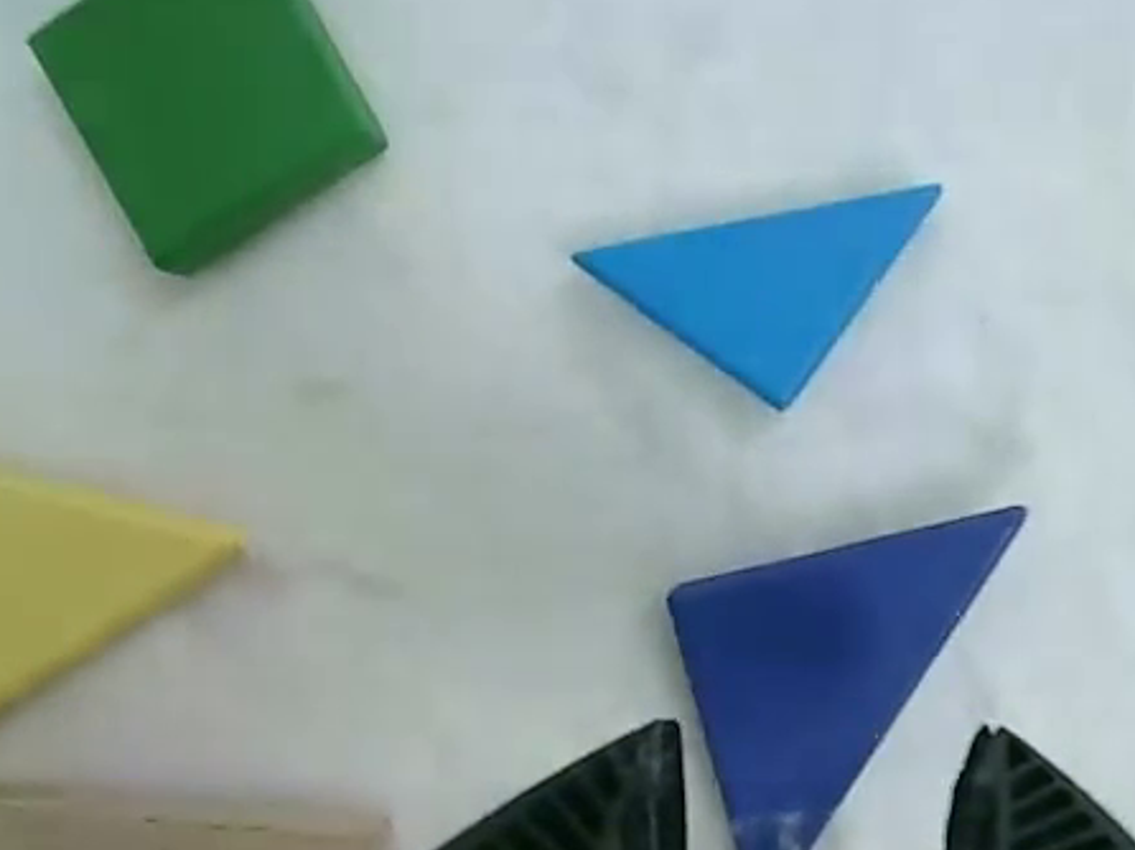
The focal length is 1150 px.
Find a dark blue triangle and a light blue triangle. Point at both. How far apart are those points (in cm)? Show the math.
Dark blue triangle: at (833, 640), depth ≈ 17.1 cm
Light blue triangle: at (767, 286), depth ≈ 16.2 cm
Gap across the image ≈ 5.1 cm
Depth gap = 17.1 - 16.2 = 0.9 cm
Distance = √(gap across the image² + depth gap²) = √(5.1² + 0.9²) = 5.2 cm
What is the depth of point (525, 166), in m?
0.17
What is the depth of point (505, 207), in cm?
17.0
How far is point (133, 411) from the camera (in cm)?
18.4
